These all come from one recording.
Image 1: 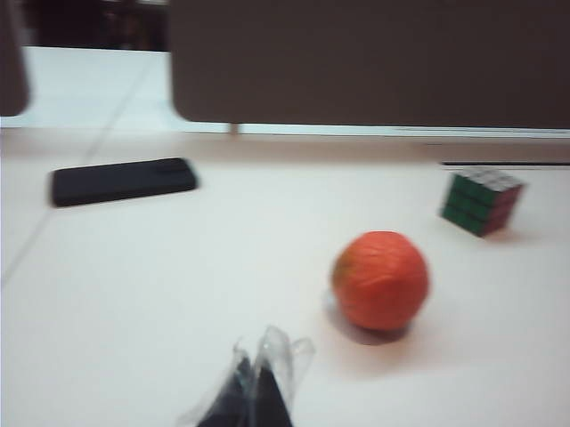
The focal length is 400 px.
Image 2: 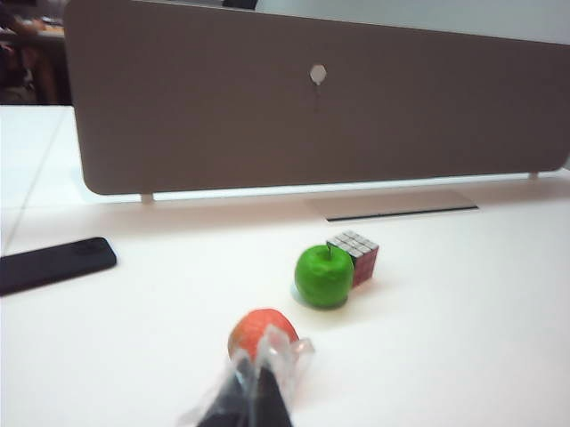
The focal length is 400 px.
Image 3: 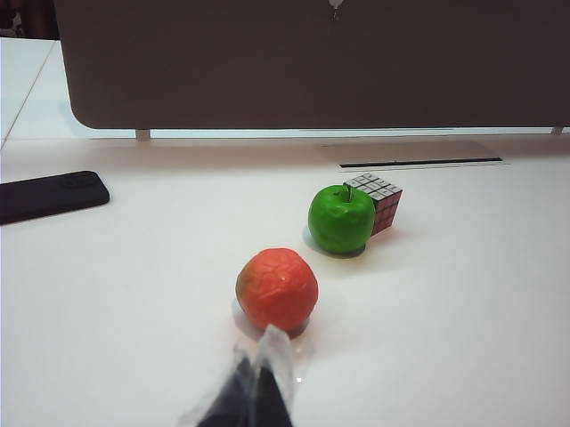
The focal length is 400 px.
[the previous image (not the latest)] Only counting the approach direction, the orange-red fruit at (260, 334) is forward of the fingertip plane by 22.4 centimetres.
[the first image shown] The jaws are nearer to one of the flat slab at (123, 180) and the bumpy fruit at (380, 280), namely the bumpy fruit.
